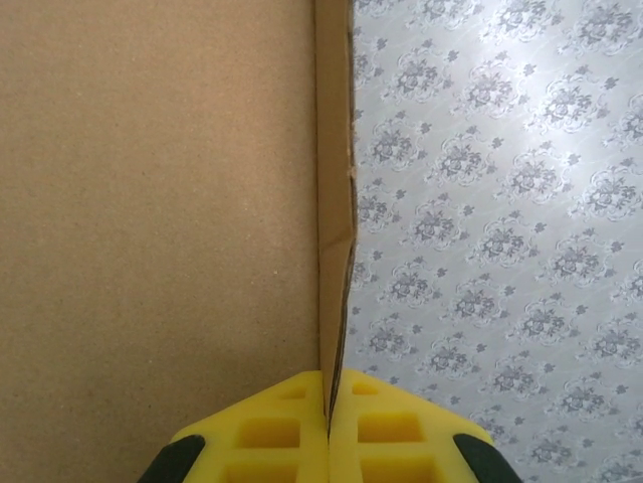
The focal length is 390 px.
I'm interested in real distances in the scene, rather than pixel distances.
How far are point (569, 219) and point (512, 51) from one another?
0.209m

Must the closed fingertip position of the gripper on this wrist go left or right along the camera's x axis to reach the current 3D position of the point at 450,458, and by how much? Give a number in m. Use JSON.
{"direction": "right", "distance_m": 0.018}

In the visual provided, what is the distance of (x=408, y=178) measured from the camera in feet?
1.656

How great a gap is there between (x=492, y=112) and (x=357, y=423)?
0.482 metres

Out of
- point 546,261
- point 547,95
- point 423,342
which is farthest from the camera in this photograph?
point 423,342

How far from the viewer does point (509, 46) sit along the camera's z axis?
0.450 meters

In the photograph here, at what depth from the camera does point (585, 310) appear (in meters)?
0.484

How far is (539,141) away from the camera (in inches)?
18.15

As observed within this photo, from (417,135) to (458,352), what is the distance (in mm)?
295

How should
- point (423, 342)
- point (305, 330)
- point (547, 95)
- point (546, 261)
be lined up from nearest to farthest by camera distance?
point (305, 330) → point (547, 95) → point (546, 261) → point (423, 342)

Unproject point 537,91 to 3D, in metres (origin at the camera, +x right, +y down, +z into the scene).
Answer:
(0.249, -0.175, 0.452)

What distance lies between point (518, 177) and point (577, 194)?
0.069 meters

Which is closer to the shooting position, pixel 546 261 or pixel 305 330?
pixel 305 330

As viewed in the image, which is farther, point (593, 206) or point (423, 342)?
point (423, 342)

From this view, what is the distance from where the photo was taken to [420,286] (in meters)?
0.528

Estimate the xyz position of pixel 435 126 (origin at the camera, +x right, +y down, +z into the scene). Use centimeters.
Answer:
(14.0, -14.3, 48.5)

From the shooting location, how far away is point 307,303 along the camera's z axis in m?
0.127

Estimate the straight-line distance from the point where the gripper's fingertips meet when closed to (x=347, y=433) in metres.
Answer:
0.029

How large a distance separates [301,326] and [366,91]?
0.433m

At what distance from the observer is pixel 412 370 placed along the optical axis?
1.817 feet

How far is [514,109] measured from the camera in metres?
0.461

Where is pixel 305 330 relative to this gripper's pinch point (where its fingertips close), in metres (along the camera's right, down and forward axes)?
(-0.007, -0.007, 0.034)

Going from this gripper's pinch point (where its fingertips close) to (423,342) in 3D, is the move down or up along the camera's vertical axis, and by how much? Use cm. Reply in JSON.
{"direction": "down", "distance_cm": 10.4}

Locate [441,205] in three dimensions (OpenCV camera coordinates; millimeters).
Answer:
(152, -46, 501)

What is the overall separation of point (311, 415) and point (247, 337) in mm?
63

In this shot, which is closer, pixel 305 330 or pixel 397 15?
pixel 305 330

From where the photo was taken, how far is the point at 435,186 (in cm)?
49.9
